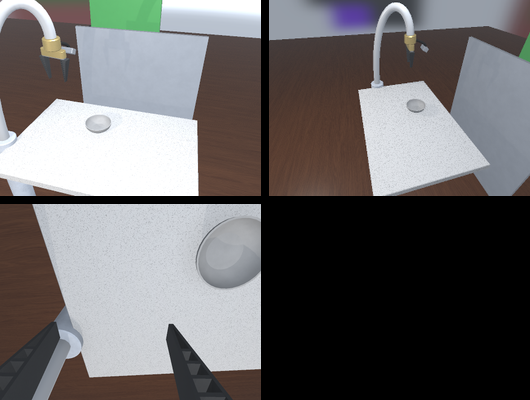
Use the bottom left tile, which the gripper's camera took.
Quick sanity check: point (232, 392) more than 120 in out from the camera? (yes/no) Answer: No
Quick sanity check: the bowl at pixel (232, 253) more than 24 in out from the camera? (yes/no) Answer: No
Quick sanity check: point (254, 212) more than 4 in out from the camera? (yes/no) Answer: Yes
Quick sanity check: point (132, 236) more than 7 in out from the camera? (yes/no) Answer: Yes
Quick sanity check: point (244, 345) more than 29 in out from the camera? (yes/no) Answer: No
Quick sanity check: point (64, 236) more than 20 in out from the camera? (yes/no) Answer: No
